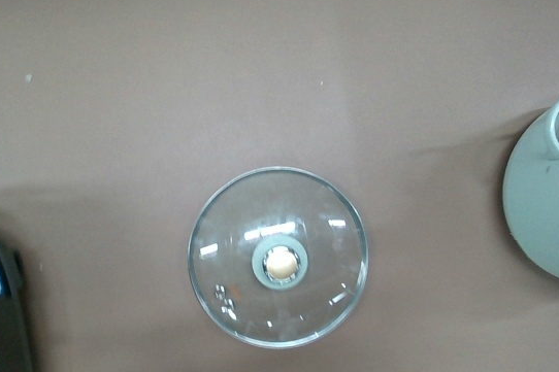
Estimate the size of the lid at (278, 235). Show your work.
Physical span: about 24.0 cm
Opposite edges: (278, 168), (278, 347)
Span in pixels = 347 - 168 = 179 px
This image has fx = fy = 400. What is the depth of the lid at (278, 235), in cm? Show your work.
Distance = focal length * physical span / span in pixels = 400 * 24.0 / 179 = 53.6 cm
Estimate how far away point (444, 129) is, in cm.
52.9
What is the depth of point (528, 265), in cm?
54.0
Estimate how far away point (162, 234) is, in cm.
53.1
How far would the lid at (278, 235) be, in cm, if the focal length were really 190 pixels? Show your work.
Distance = focal length * physical span / span in pixels = 190 * 24.0 / 179 = 25.5 cm
